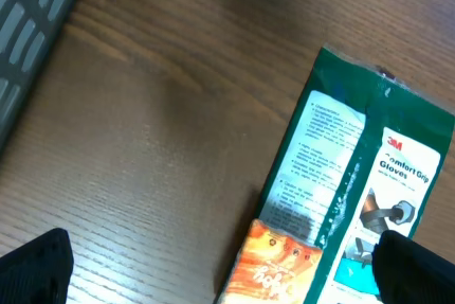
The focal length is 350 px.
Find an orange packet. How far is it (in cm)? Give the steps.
Position in the image: (275, 266)
Edges: (234, 267), (304, 297)
Size in the image = sqrt((304 - 234)**2 + (297 - 267)**2) = 76 px
Physical size ~ 5.2 cm
Distance = focal length * physical size / size in the image = 350 * 5.2 / 76 = 23.9 cm
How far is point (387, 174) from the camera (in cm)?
28.2
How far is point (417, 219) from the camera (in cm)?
29.2
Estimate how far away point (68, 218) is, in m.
0.255
